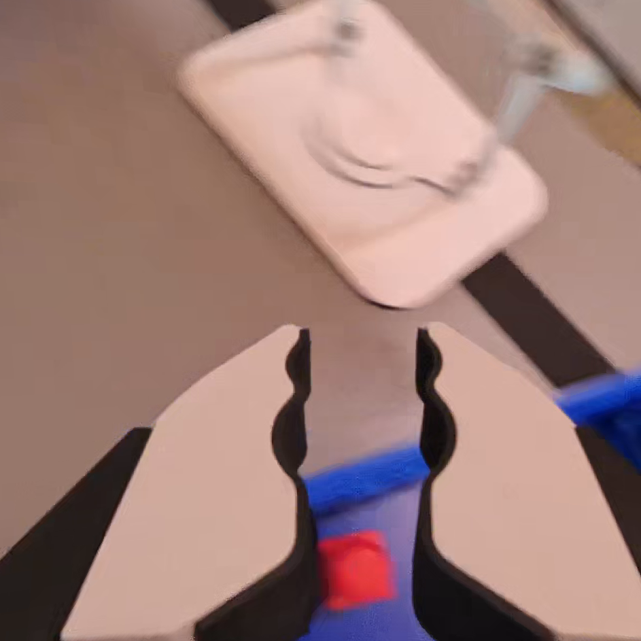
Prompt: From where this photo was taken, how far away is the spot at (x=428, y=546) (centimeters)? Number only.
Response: 6.9

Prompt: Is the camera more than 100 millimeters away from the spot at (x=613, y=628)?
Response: no

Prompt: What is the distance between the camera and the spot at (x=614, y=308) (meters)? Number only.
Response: 0.372

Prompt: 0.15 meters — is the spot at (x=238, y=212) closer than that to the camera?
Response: no

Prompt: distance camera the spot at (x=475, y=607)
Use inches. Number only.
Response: 2.5

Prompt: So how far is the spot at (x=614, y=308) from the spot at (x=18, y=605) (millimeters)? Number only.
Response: 394

